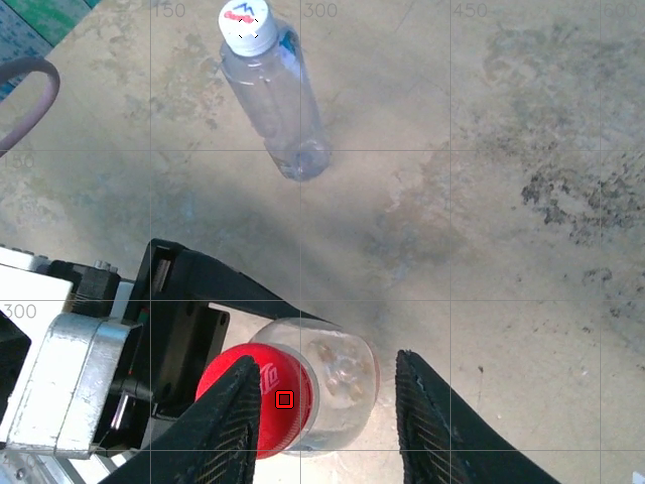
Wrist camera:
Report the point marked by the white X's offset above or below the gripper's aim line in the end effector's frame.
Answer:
up: 7.6 cm
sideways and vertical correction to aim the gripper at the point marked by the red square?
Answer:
left: 1.2 cm, down: 1.4 cm
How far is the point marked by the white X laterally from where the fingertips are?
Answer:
left: 4.8 cm
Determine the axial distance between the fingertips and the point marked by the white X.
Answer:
19.0 cm
